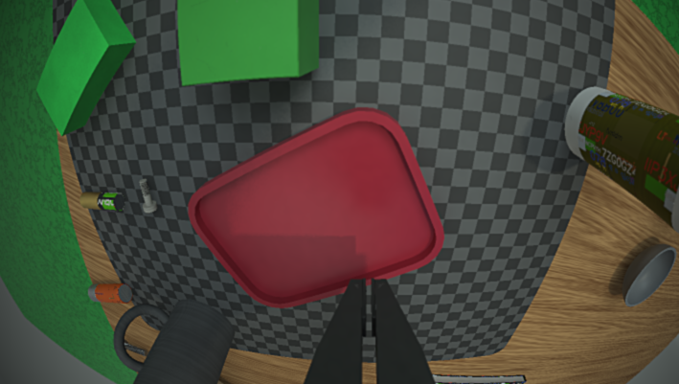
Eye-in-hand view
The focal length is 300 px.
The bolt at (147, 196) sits 0.19 metres from the camera.
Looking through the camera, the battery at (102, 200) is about 0.19 metres away.
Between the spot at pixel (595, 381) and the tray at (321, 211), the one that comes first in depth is the tray at (321, 211).
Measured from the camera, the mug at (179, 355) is 0.19 metres away.
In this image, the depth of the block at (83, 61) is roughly 0.12 metres.
